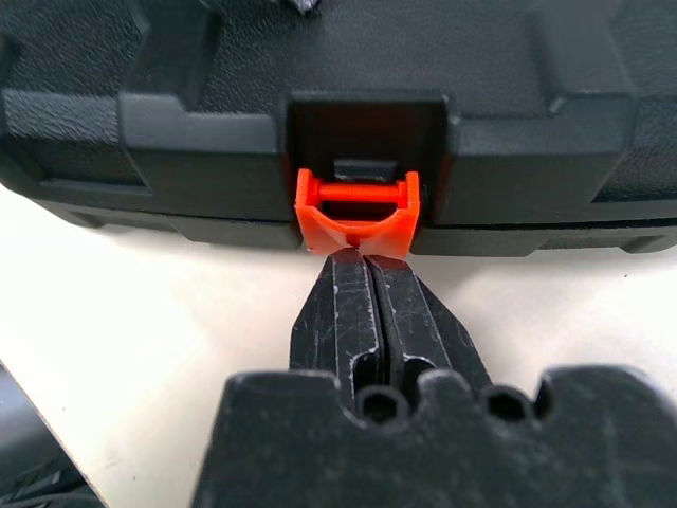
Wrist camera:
In this image, the depth of the point at (x=151, y=35) is roughly 99 millimeters.
In this image, the depth of the point at (x=92, y=38) is roughly 101 millimeters.
In this image, the depth of the point at (x=17, y=319) is roughly 142 millimeters.
In this image, the depth of the point at (x=159, y=51) is roughly 96 millimeters.
